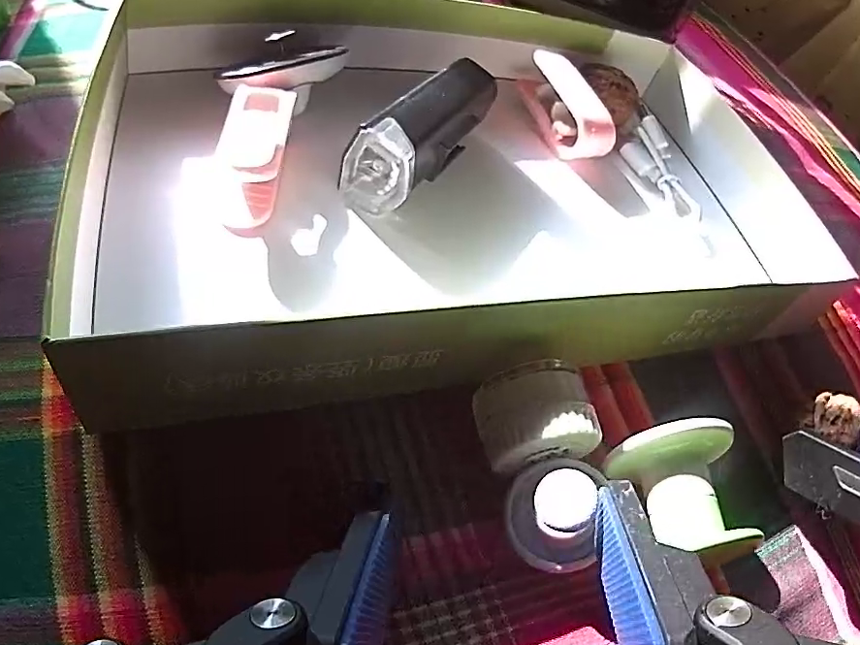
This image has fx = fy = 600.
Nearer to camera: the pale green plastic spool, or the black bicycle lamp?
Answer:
the pale green plastic spool
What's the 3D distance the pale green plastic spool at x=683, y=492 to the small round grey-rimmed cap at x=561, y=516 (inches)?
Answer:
1.3 inches
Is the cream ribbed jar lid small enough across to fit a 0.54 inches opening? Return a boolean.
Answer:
false
